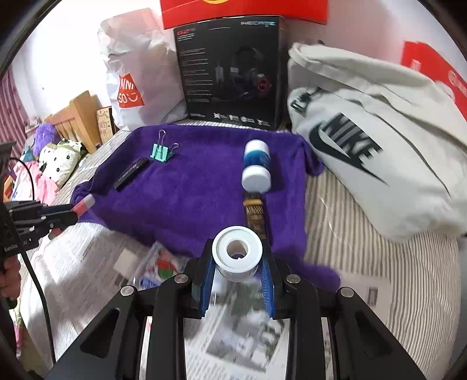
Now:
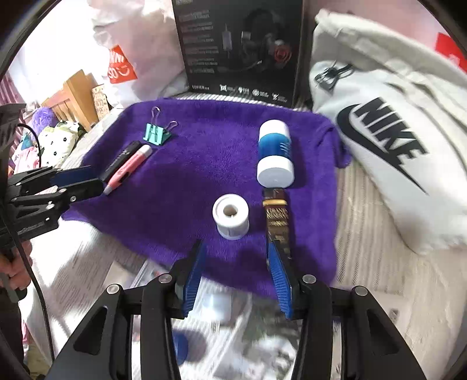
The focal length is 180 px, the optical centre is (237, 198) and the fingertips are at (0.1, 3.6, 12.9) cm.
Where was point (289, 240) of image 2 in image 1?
[265, 229]
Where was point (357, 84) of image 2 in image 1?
[324, 104]
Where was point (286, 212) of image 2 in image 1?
[262, 208]
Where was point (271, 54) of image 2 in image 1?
[255, 85]
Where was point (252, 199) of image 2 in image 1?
[239, 201]
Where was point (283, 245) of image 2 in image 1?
[260, 232]
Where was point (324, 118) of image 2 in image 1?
[298, 136]
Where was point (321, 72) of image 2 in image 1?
[295, 98]
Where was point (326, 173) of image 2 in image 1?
[297, 177]
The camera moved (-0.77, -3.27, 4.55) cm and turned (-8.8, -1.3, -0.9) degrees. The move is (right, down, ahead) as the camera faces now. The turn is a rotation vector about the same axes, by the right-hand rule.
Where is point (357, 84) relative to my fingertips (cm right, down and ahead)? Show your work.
Match in image 1: (324, 104)
Lens distortion: too large to triangulate
Depth by eye ≈ 14.8 cm
Right of the camera ≈ 14.5 cm
Down from the camera ≈ -13.8 cm
Offset = (right, down, depth) - fingertips = (14.5, -13.8, 14.8) - (0.1, 3.6, 12.9) = (14.4, -17.4, 1.9) cm
Is that point where the fingertips would close? no
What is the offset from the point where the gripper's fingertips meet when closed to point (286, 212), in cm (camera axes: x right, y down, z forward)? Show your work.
Match in image 1: (262, 208)
Lens distortion: small
With the camera's turn undone = (262, 208) rotated by (8.8, 1.3, 0.9) degrees = (266, 181)
Parallax in y = 181 - 212 = -31 px
Pixels from centre = 181 - 198 = -17 px
Depth = (focal length × move down - pixels from centre × move ahead) / parallax = (180 × (-3.27) - (-17) × 4.55) / (-31) = (-588.6 - (-77.35)) / (-31) = -511.25 / (-31) = 16.5 cm
Right of the camera ≈ 4.7 cm
Down from the camera ≈ 1.3 cm
Offset = (right, down, depth) - fingertips = (4.7, 1.3, 16.5) - (0.1, 3.6, 12.9) = (4.6, -2.3, 3.6) cm
Is that point where the fingertips would close? no
